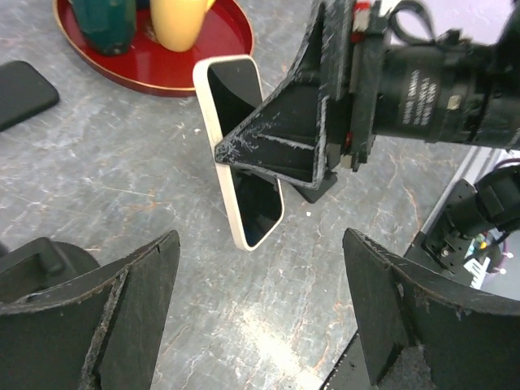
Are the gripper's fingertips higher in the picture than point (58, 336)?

Yes.

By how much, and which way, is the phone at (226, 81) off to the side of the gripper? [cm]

2.6 cm left.

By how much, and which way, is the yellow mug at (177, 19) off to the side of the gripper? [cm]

12.3 cm left.

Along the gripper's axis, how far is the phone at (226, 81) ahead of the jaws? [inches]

5.1 in.

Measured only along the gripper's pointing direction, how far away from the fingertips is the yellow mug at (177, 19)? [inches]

16.0 in.

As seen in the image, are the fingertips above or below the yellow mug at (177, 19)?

Below.

